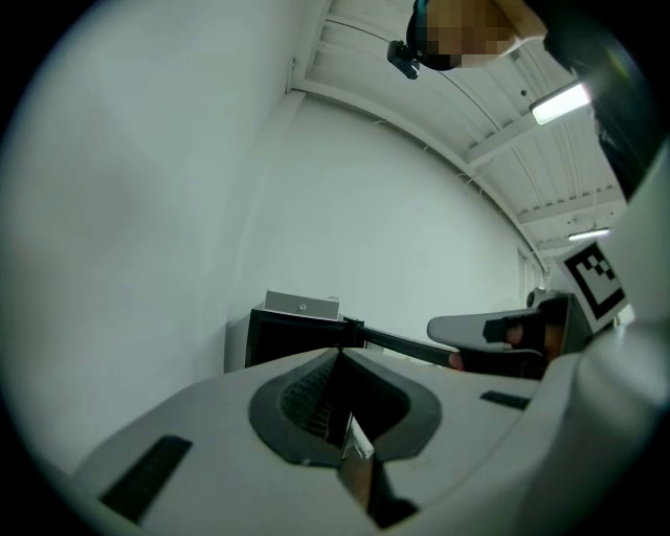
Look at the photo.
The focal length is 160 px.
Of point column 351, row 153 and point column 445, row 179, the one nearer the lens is point column 351, row 153.
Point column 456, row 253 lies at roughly fifty-two inches from the camera.
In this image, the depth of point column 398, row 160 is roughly forty-six inches.
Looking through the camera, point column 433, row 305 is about forty-six inches away.
